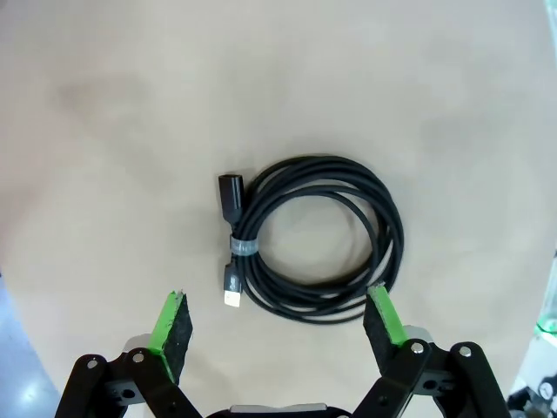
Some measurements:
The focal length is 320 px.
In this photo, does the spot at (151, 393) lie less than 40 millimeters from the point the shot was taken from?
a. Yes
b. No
b. No
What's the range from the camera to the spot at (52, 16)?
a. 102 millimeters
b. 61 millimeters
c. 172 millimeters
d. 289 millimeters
c. 172 millimeters
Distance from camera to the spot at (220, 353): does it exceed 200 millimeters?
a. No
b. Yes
b. Yes
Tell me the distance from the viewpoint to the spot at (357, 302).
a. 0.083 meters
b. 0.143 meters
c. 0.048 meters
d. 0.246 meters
d. 0.246 meters
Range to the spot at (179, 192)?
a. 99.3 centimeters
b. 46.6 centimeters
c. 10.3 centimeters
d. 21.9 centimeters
d. 21.9 centimeters
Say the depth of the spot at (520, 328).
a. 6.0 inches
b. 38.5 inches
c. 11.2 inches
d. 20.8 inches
c. 11.2 inches
